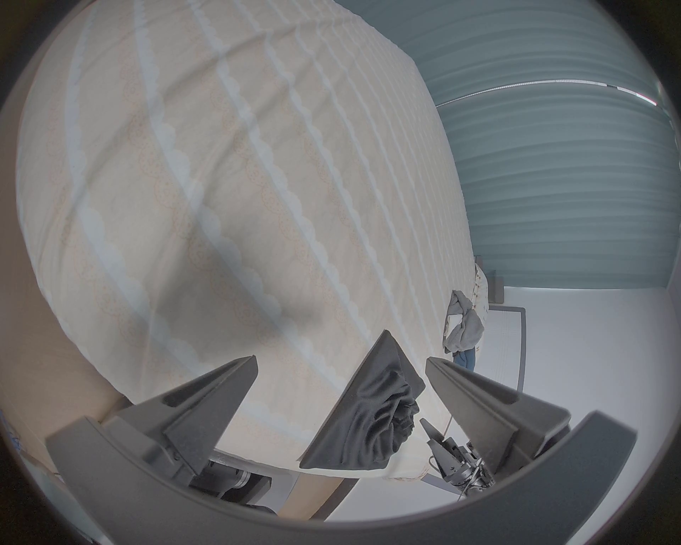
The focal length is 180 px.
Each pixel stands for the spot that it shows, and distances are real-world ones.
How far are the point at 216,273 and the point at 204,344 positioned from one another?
0.06 meters

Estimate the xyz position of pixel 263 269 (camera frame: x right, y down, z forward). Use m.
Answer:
(-0.064, -0.003, 0.149)

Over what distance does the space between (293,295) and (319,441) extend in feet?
0.61

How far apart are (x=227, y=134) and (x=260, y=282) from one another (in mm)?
132

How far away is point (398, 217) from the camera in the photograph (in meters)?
0.32

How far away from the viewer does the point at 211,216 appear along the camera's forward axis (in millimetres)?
117

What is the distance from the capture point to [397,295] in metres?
0.31

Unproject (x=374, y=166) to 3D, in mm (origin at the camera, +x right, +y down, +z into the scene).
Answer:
(55, -167, 264)

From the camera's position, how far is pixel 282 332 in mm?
161

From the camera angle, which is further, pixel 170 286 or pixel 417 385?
pixel 417 385

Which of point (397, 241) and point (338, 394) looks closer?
point (338, 394)

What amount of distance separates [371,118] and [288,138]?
20.3cm

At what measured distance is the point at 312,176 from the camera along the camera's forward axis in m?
0.18

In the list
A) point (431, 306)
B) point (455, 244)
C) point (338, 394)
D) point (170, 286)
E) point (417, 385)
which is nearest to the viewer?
point (170, 286)

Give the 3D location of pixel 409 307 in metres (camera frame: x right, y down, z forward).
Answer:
(0.139, 0.069, 0.349)

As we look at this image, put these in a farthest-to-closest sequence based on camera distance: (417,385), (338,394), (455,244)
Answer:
(455,244), (417,385), (338,394)

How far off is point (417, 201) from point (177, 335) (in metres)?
0.46

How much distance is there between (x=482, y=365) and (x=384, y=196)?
56.62 inches

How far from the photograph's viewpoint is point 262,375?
145 millimetres

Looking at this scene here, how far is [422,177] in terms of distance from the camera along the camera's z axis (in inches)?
16.69

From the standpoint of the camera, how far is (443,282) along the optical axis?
53.3 centimetres

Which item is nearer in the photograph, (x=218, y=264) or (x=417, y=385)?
(x=218, y=264)

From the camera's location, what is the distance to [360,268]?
0.24 meters
